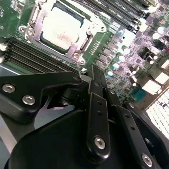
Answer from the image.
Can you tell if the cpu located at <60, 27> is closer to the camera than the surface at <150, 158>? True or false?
false

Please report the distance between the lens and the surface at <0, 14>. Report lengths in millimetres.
Around 181 mm.

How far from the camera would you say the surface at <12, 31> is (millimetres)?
The surface at <12, 31> sits about 192 mm away.

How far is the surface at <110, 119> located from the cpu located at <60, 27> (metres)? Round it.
0.14 m or so.

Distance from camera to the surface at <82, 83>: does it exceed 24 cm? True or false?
false

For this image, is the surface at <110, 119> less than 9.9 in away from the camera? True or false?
true

